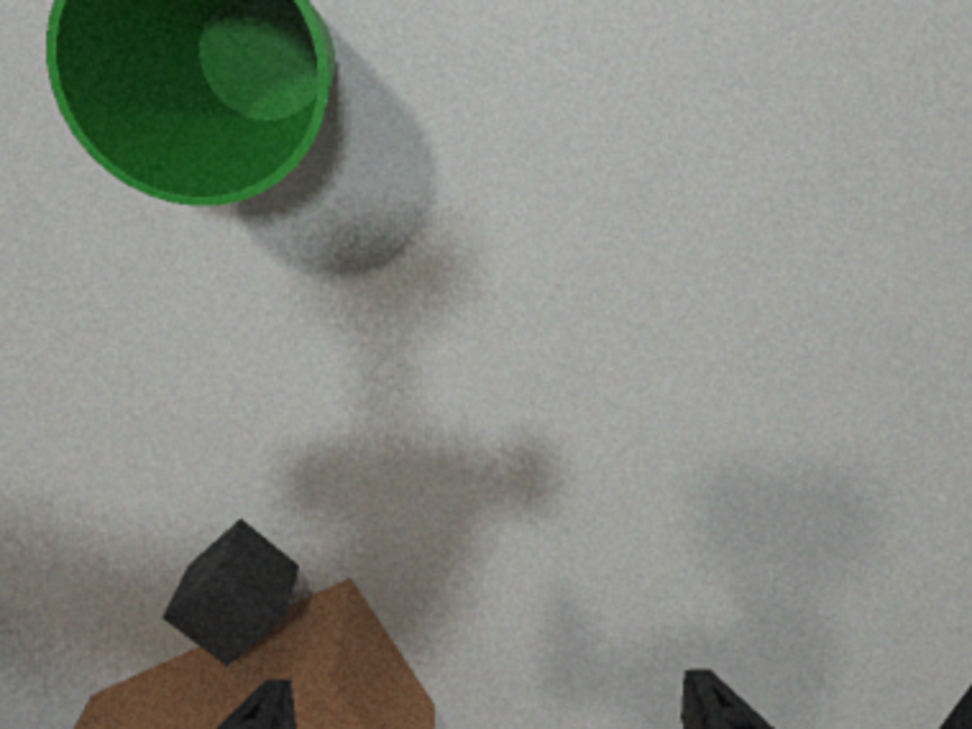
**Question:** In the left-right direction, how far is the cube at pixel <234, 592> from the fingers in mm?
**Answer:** 116 mm left to line up with the cube at pixel <234, 592>.

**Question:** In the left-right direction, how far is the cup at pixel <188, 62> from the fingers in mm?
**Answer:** 118 mm left to line up with the cup at pixel <188, 62>.

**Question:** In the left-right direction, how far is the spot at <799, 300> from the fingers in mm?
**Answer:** 151 mm right to line up with the spot at <799, 300>.

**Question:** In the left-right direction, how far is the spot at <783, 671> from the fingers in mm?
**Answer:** 168 mm right to line up with the spot at <783, 671>.

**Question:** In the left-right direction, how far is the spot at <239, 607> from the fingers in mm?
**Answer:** 115 mm left to line up with the spot at <239, 607>.

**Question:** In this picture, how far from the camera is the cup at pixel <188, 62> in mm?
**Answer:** It's roughly 336 mm from the lens.

